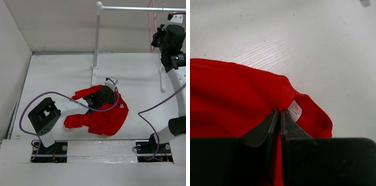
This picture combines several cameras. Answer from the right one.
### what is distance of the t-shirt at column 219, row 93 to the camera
The depth is 0.198m.

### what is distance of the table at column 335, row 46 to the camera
The depth is 0.314m.

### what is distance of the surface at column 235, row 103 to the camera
The depth is 0.203m.

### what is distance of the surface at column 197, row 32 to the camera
The depth is 0.239m.

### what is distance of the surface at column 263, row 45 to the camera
The depth is 0.268m.

